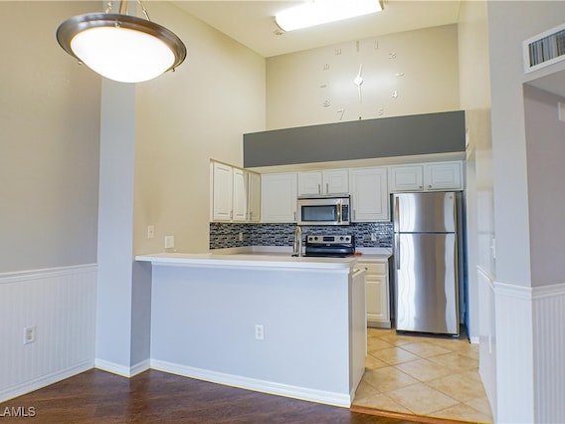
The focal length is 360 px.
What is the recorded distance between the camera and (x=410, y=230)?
13.6 ft

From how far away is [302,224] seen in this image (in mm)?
4966

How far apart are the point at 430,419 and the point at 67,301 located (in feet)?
9.59

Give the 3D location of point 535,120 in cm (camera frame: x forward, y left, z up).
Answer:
(212, -151, 54)

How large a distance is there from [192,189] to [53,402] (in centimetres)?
208

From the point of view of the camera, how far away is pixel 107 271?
3.20 meters

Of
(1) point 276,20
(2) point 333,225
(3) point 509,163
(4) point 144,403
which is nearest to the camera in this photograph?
(3) point 509,163

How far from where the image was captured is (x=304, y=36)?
4.68 meters

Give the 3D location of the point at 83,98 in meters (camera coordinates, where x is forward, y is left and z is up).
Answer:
(3.19, 1.76, 1.01)

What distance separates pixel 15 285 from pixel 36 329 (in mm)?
406

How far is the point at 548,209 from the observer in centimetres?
214

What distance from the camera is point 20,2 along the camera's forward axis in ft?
8.87

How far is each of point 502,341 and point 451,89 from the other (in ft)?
11.2

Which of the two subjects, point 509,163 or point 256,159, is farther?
point 256,159

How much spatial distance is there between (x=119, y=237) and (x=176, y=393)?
137 centimetres

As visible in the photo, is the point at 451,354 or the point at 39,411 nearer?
the point at 39,411

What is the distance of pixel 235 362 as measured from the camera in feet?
9.33

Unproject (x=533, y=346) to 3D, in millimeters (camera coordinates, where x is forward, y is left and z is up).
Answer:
(2046, -1442, -773)

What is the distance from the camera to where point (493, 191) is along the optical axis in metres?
2.21

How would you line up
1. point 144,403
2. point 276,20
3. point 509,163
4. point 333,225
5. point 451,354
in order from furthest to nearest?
point 333,225 → point 276,20 → point 451,354 → point 144,403 → point 509,163

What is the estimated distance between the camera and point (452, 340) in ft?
12.9

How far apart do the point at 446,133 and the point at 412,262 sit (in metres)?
1.49
